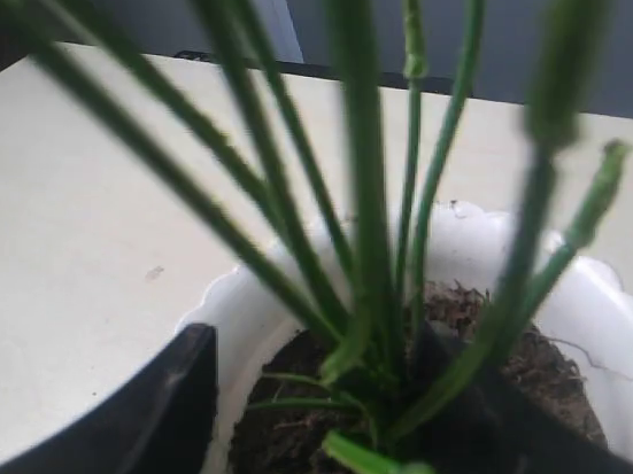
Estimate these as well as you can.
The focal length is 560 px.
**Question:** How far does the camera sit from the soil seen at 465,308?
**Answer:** 16.2 cm.

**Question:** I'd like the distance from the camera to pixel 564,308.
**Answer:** 13.8 cm.

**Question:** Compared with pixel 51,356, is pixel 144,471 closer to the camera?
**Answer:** Yes.

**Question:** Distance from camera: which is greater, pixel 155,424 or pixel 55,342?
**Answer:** Pixel 55,342.

